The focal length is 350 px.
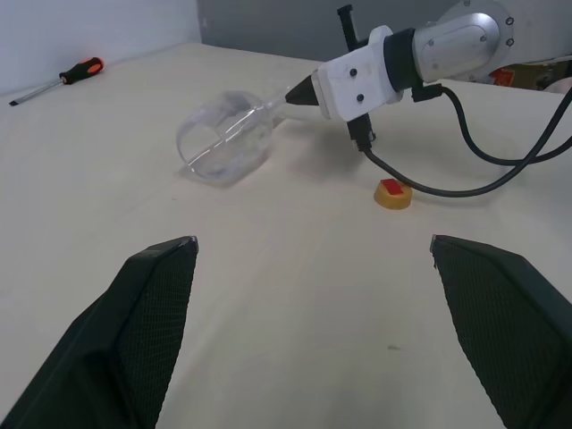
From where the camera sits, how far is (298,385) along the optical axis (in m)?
0.191

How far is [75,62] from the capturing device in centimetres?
68.3

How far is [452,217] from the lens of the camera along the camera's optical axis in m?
0.297

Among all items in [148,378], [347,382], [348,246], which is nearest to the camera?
[148,378]

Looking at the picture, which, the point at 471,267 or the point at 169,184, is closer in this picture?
the point at 471,267

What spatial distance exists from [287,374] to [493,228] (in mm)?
205

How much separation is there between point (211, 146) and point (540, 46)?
0.307 m

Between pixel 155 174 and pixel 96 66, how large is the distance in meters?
0.417

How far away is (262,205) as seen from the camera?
0.322 meters

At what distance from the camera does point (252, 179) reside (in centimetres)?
35.4

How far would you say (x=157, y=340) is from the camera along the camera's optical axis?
0.073 metres

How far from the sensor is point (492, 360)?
0.075 m

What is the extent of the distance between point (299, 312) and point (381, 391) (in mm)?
67

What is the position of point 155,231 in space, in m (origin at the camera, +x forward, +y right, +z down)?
(0.298, -0.110, 0.012)

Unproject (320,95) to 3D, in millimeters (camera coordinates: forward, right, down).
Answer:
(291, 29, -100)

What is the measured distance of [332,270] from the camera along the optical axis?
257 millimetres

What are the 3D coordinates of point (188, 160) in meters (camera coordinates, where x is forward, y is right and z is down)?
(0.383, -0.105, -0.061)

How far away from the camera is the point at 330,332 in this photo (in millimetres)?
216

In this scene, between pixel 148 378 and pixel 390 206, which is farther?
pixel 390 206

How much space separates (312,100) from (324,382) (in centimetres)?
23.0

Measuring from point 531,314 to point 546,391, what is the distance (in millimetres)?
13

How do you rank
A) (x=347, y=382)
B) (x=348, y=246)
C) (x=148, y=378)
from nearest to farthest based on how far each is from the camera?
(x=148, y=378)
(x=347, y=382)
(x=348, y=246)
